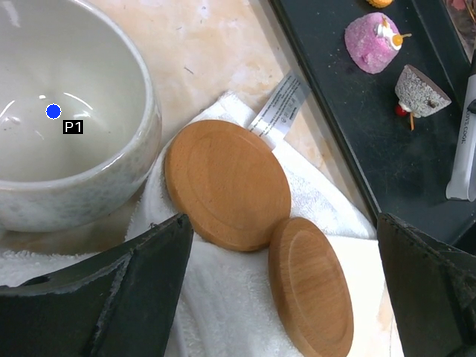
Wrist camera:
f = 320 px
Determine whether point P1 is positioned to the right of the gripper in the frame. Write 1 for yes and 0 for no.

0

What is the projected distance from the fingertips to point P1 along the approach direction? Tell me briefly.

Point P1: 60 mm.

